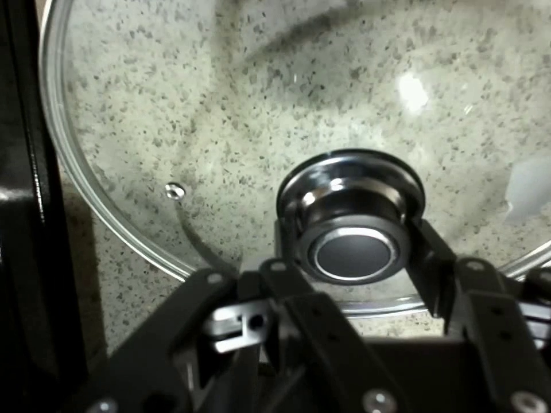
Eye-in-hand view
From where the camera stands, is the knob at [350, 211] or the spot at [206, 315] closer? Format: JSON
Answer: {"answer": "spot at [206, 315]"}
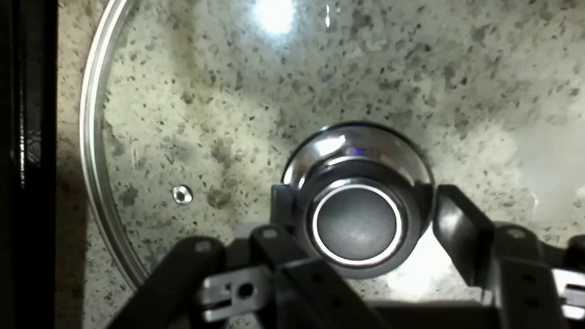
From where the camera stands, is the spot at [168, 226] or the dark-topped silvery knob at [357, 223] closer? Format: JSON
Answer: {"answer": "dark-topped silvery knob at [357, 223]"}
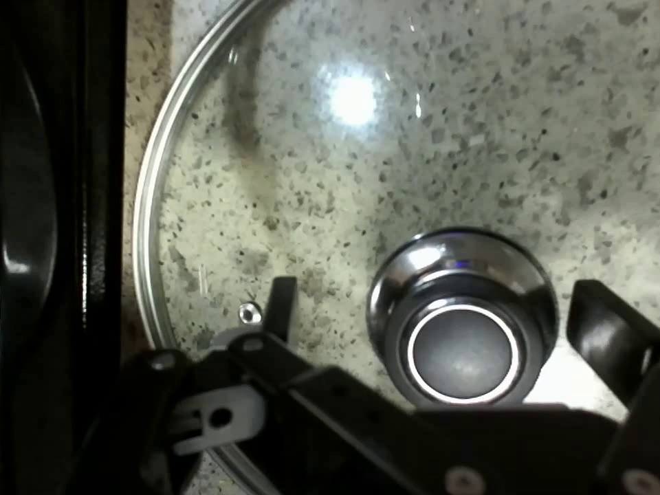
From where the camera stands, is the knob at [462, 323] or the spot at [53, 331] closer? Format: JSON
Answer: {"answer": "knob at [462, 323]"}
